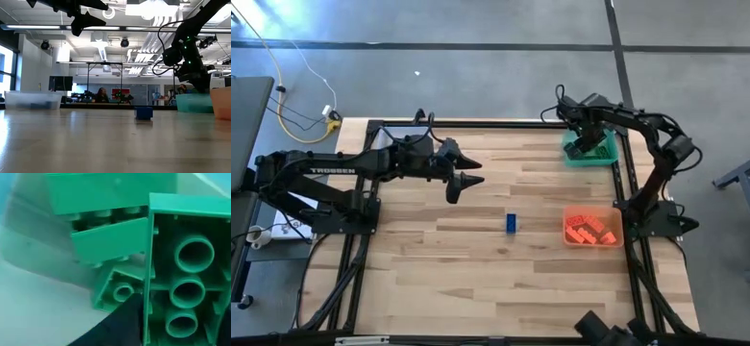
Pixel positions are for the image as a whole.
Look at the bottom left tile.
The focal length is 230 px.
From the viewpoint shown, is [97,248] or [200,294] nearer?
[200,294]

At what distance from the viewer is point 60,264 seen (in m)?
0.16

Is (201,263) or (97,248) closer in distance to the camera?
(201,263)

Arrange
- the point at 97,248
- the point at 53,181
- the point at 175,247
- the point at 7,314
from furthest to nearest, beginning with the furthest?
the point at 7,314 > the point at 97,248 > the point at 53,181 > the point at 175,247

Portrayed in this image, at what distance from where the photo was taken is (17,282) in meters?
0.16

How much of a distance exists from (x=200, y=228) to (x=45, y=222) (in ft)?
0.34

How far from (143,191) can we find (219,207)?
6.3 cm

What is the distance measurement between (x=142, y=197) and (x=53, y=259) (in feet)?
0.24

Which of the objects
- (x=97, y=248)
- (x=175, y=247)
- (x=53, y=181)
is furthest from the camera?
(x=97, y=248)

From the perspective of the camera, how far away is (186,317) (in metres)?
0.09

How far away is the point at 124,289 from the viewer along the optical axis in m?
0.17

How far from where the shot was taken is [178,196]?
0.262 ft

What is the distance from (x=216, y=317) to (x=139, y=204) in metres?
0.07

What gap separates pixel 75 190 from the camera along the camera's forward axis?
0.402 feet

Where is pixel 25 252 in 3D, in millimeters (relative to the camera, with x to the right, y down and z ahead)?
(-55, -4, 154)

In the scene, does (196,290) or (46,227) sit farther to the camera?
(46,227)

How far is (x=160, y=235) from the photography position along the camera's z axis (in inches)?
3.12

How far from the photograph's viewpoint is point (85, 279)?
0.556 feet

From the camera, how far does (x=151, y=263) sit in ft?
0.26

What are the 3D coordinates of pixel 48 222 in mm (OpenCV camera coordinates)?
(-40, -23, 149)

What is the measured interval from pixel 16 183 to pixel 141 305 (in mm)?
100

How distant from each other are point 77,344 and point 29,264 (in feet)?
0.35

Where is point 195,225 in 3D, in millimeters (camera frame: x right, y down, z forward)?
(27, -12, 74)
